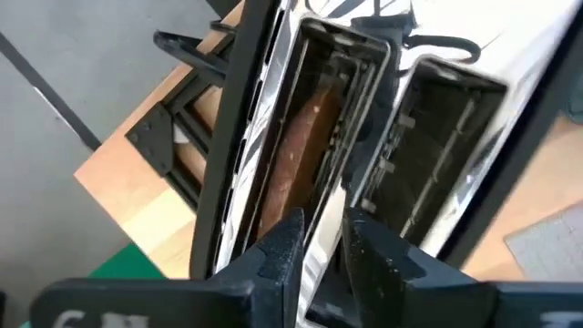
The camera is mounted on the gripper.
**Kindly provide the distance between point (171,44) and point (434,223). I need it in millimeters.**
256

**is point (171,20) behind point (564,103) depth-wise
Return a boolean.**
True

**So how far away from us is point (171,44) in this picture (millimeters)?**
263

**hey which is further back, point (91,271) or point (105,117)**
point (91,271)

